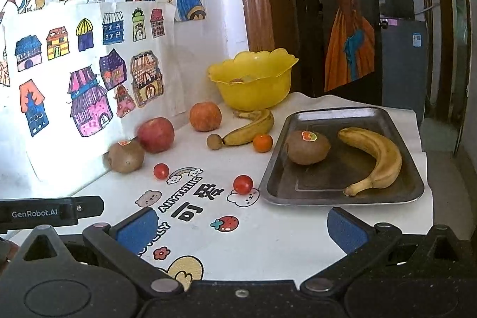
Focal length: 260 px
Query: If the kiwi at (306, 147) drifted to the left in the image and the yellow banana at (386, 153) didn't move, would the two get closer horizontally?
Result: No
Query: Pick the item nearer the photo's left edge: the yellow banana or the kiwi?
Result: The kiwi
